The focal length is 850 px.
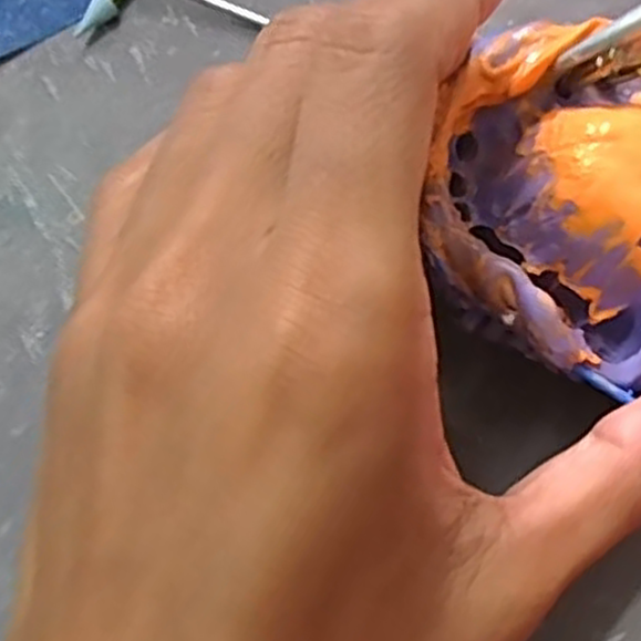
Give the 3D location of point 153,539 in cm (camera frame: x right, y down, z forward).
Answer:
(-2.2, 2.9, 11.6)

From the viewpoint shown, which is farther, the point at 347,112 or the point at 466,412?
the point at 466,412

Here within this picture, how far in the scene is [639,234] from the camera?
0.14 metres

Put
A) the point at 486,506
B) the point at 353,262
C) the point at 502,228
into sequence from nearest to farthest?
1. the point at 353,262
2. the point at 486,506
3. the point at 502,228

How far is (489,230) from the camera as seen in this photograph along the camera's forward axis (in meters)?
0.16

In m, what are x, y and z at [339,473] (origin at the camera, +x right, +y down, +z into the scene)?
(0.003, 0.020, 0.109)

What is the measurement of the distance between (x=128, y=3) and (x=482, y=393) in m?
0.12

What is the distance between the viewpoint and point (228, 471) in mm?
112

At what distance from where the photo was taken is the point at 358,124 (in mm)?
113

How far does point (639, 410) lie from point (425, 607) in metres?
0.05

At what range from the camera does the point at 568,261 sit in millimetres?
152

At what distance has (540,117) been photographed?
16.2 cm

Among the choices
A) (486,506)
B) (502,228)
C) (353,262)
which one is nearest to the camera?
(353,262)

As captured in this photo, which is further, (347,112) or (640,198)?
(640,198)

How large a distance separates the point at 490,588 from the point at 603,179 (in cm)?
7.3

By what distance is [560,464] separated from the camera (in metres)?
0.14

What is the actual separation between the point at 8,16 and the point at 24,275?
0.200ft

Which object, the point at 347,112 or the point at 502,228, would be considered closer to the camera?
the point at 347,112

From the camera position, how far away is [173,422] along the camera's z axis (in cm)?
11.6

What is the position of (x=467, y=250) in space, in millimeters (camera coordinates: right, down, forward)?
(27, -12, 151)

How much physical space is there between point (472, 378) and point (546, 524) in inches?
1.64

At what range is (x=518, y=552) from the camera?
0.13 meters

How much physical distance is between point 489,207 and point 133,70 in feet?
0.29
